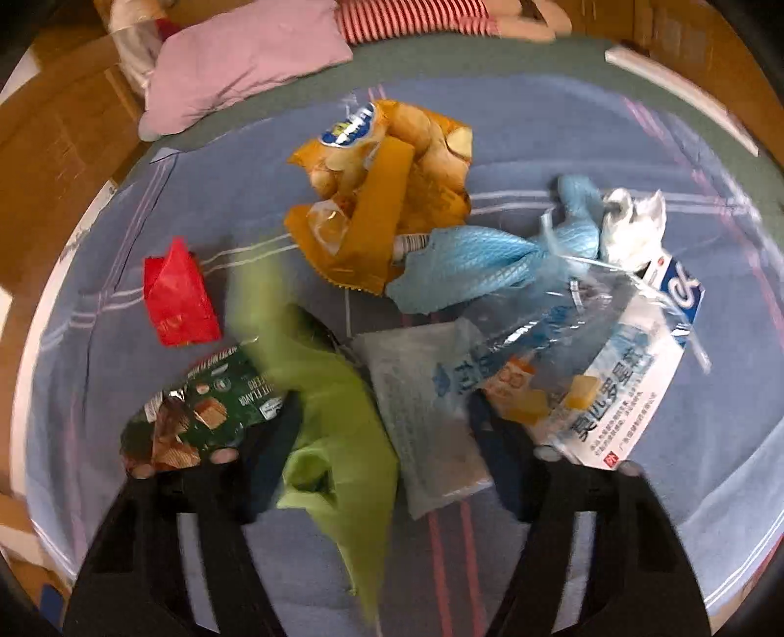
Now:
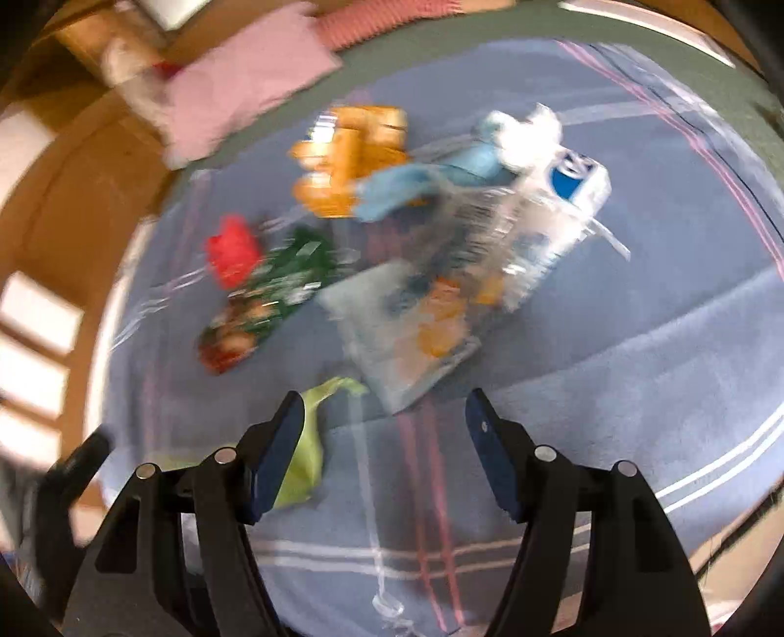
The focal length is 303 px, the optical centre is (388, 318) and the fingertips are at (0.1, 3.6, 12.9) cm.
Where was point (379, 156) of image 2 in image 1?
[430, 196]
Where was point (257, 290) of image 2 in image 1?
[203, 386]
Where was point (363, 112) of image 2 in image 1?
[420, 118]
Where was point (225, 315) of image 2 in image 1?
[161, 411]
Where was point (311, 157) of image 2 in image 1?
[321, 171]
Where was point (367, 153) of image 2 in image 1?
[415, 188]
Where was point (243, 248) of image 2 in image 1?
[189, 291]
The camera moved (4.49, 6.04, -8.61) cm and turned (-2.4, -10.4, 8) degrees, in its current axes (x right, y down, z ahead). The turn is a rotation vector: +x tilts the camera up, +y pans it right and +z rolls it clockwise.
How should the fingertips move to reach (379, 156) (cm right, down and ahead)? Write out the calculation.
Same point in image 1: (430, 196)
Lens distortion: noticeable, but triangulation still works here
With the camera's turn undone = (430, 196) rotated by (2.4, 10.4, -8) degrees = (470, 167)
Shift in x = 470 - 379 = 91 px
Pixels from centre = 470 - 388 = 82 px
Depth = (focal length * move right - pixels from centre * move ahead) / shift = (303 * 4.49 - 82 * (-8.61)) / 91 = (1360.47 - (-706.02)) / 91 = 2066.49 / 91 = 22.7 cm
Right of the camera ~ -0.8 cm
Down from the camera ~ -13.6 cm
From the fingertips = (right, down, depth) - fingertips = (-0.8, -13.6, 22.7) - (0.1, 3.6, 12.9) = (-0.9, -17.2, 9.8) cm
Would closing now pinch that exact spot? no
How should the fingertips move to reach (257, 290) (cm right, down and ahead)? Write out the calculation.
Same point in image 1: (203, 386)
Lens distortion: too large to triangulate
Depth by eye ~ 21.9 cm
Right of the camera ~ -10.2 cm
Down from the camera ~ -2.1 cm
From the fingertips = (right, down, depth) - fingertips = (-10.2, -2.1, 21.9) - (0.1, 3.6, 12.9) = (-10.3, -5.7, 9.0) cm
Would closing now pinch that exact spot? no
